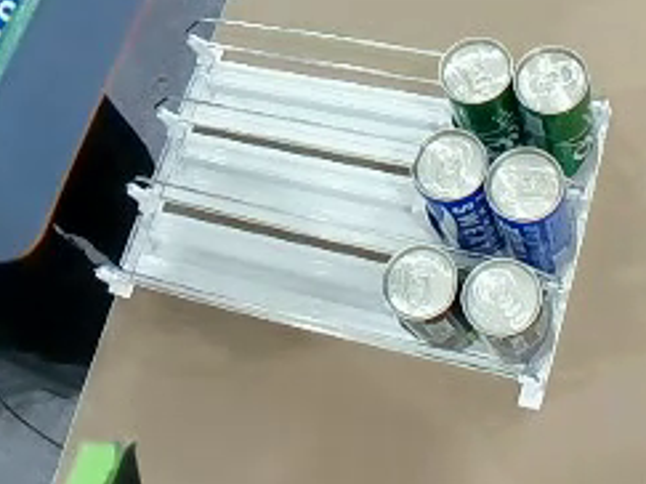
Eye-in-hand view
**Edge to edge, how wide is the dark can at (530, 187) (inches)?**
about 1.8 inches

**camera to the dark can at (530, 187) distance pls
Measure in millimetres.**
about 610 millimetres

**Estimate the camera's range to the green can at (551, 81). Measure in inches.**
about 25.1 inches

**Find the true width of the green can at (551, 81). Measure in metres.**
about 0.045 metres

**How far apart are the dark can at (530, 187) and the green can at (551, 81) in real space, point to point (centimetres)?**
about 7.8 centimetres

